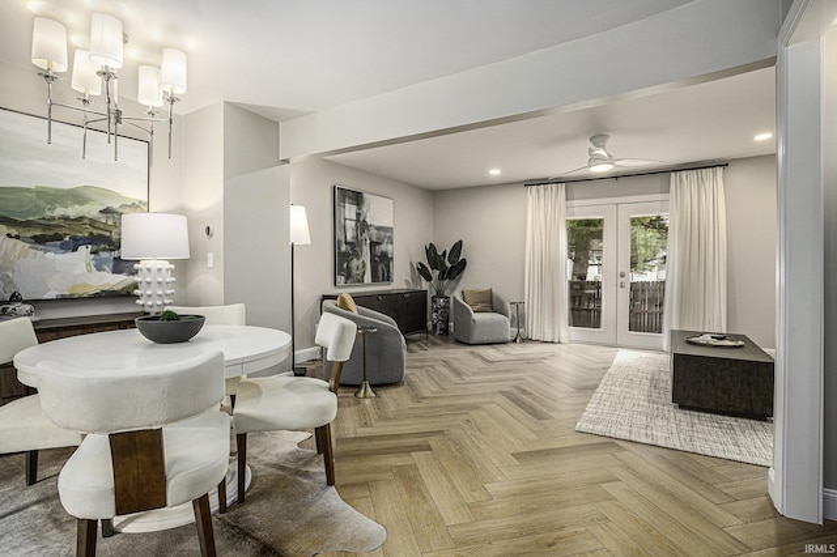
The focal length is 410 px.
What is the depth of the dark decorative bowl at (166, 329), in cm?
192.3
